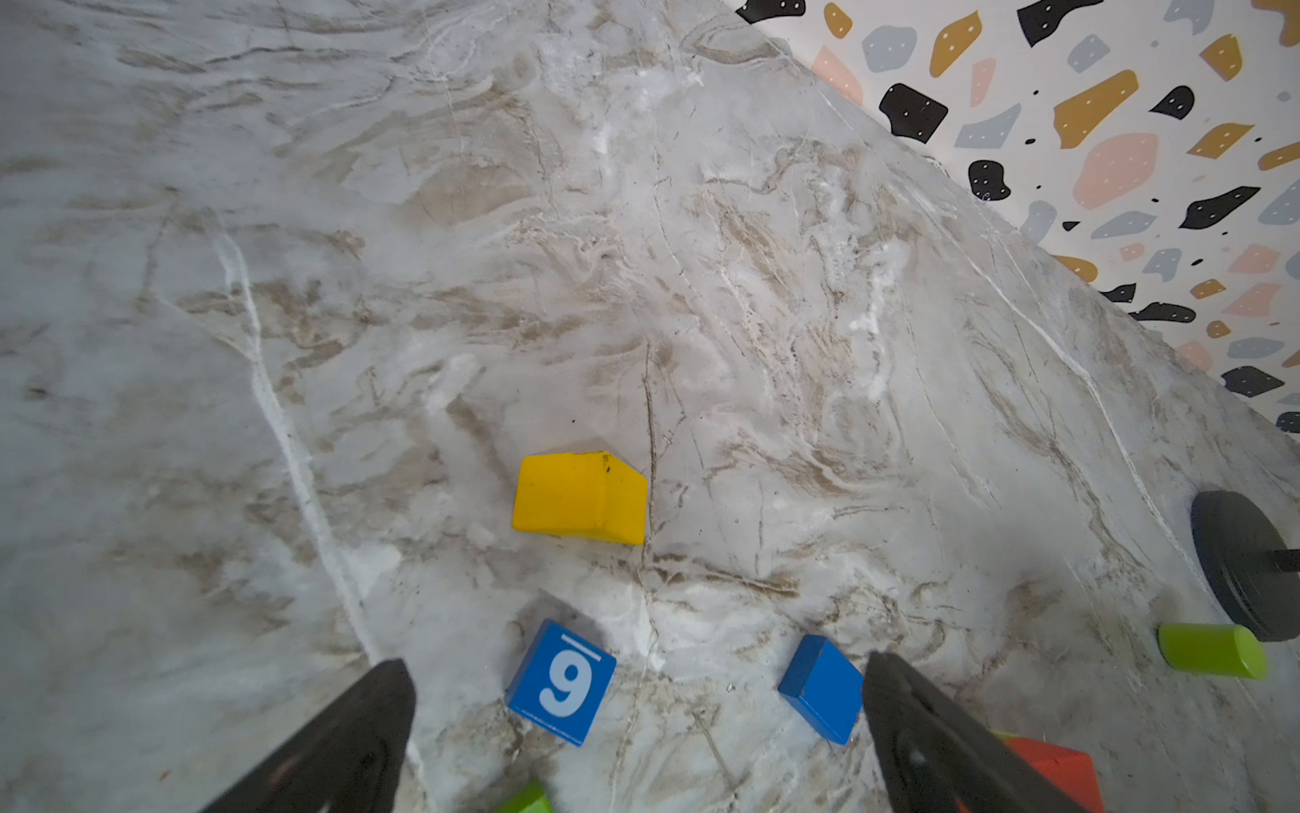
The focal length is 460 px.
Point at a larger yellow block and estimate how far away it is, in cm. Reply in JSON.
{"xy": [579, 495], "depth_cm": 17.8}
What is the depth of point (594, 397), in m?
0.22
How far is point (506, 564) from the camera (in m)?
0.18
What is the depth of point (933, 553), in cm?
26.8
